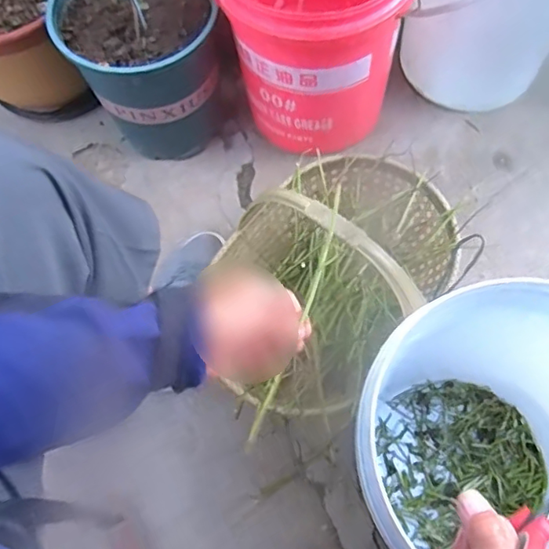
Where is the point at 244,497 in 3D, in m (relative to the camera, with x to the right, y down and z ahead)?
(-0.044, 0.333, 0.808)

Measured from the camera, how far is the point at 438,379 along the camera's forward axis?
2.737 feet

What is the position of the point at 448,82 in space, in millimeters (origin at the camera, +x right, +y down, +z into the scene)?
(333, -365, 1047)

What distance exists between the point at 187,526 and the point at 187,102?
66.6 centimetres

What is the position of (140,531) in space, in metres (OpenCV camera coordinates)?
(-0.190, 0.367, 0.781)

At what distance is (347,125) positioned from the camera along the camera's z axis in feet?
3.257

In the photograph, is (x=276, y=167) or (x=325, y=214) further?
(x=276, y=167)

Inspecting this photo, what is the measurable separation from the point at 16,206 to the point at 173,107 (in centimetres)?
50.9

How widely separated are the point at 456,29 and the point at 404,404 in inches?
25.95

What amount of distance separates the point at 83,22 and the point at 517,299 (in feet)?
2.591

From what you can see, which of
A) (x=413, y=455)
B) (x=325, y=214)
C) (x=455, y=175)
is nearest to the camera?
(x=325, y=214)

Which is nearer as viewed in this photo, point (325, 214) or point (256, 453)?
point (325, 214)

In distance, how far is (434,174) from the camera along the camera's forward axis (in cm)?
99.0

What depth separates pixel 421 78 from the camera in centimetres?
107.4

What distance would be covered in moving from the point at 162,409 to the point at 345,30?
62.7 cm

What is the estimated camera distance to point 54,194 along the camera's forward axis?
1.571 feet

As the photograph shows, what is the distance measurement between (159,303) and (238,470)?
0.463 m

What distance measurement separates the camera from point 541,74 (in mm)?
1037

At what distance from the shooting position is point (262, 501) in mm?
807

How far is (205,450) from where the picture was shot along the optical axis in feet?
2.736

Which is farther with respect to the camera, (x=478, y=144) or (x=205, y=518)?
(x=478, y=144)

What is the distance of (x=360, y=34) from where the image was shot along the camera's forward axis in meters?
0.772

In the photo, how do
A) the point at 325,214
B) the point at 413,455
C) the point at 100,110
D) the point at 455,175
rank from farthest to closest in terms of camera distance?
1. the point at 100,110
2. the point at 455,175
3. the point at 413,455
4. the point at 325,214
